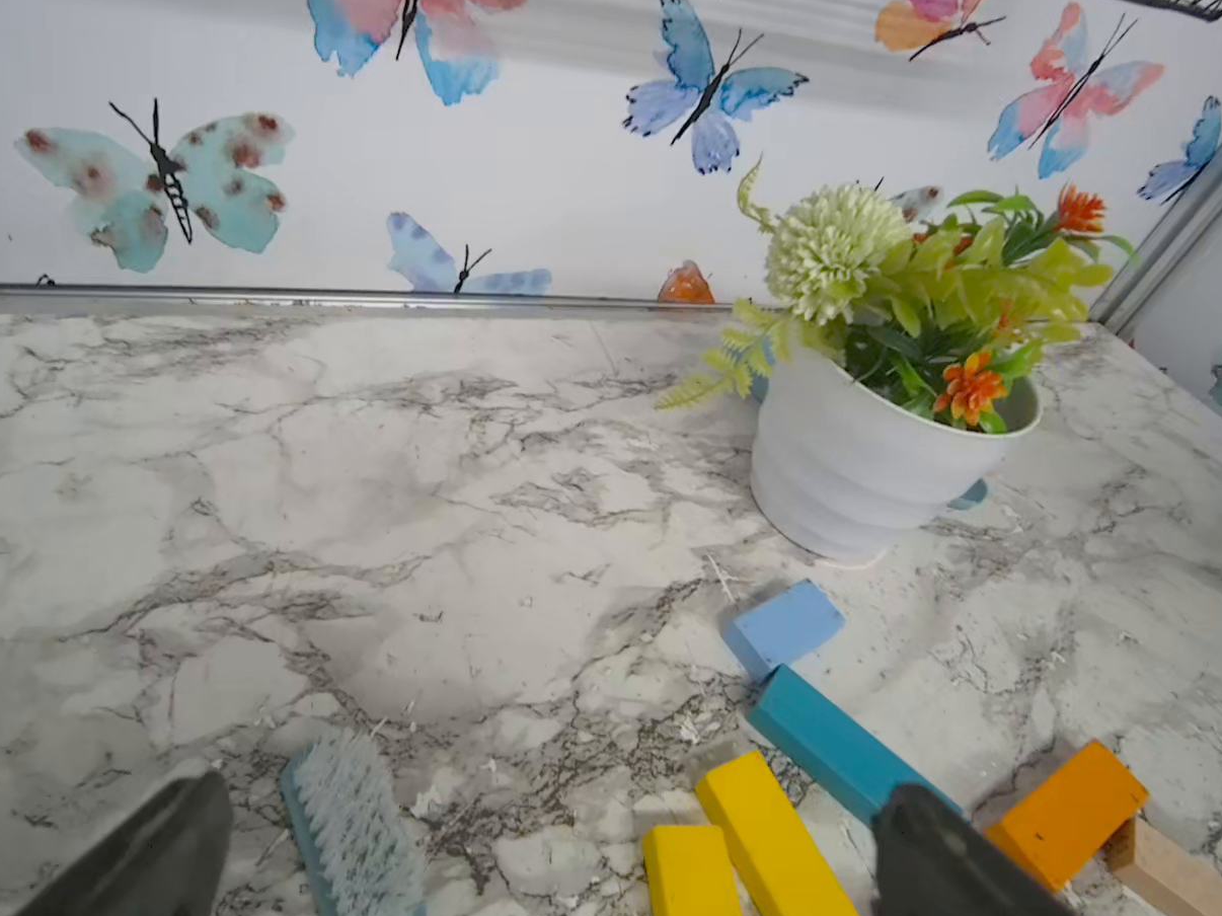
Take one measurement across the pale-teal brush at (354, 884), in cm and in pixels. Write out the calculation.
Actual span ≈ 4.0 cm
Endpoints: (313, 898), (426, 862)
Span in pixels = √((426 − 313)² + (898 − 862)²) = 119 px
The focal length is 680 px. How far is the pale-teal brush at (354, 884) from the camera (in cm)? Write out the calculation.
Depth = focal length × actual span ÷ span in pixels = 680 × 4.0 ÷ 119 = 22.9 cm
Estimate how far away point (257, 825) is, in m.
0.25
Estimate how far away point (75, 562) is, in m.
0.31
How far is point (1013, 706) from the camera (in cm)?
36.4
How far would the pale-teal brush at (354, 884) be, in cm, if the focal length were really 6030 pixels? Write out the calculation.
Depth = focal length × actual span ÷ span in pixels = 6030 × 4.0 ÷ 119 = 202.7 cm
